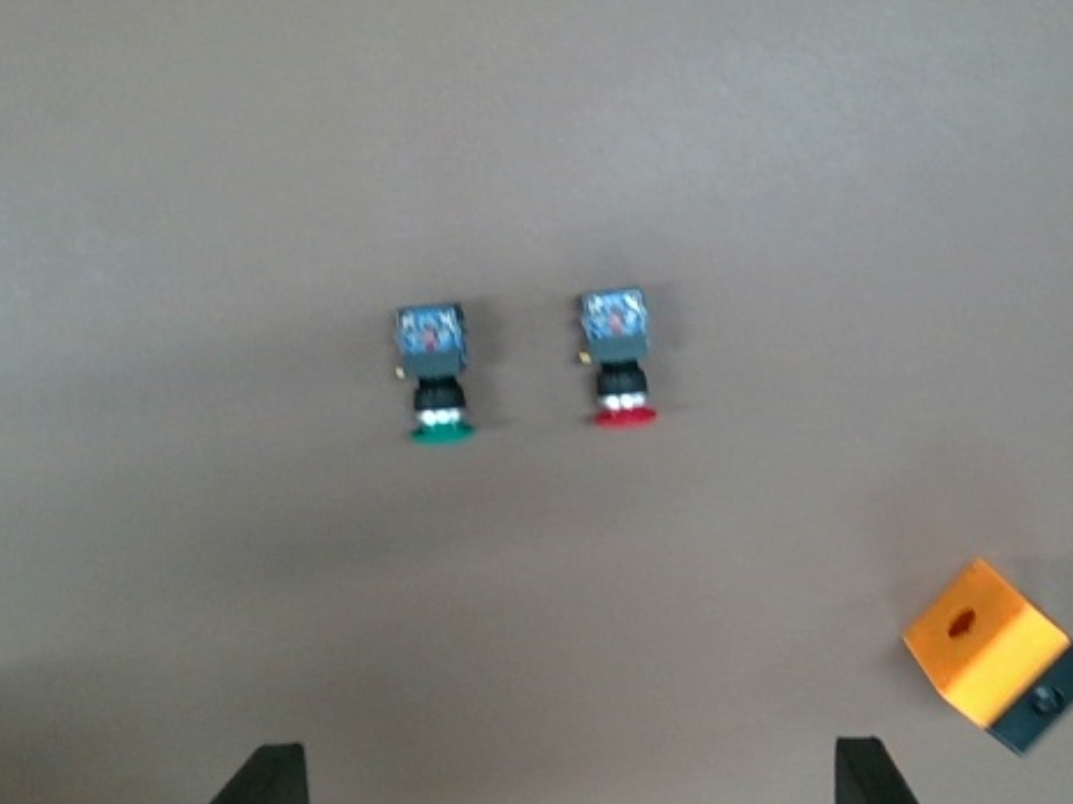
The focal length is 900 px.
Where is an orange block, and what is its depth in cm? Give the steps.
Location: (997, 654)
Opposite edges: (952, 707), (1041, 612)
Size in pixels = √((1041 − 952)² + (707 − 612)²) = 130 px
True size ≈ 7.2 cm
Distance = focal length × true size / size in pixels = 900 × 7.2 / 130 = 49.8 cm
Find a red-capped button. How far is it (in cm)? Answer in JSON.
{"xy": [619, 351], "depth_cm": 50.1}
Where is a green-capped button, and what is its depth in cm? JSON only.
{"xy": [434, 364], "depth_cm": 50.1}
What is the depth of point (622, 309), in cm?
49.8
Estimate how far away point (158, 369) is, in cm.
52.6
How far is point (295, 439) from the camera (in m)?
0.54
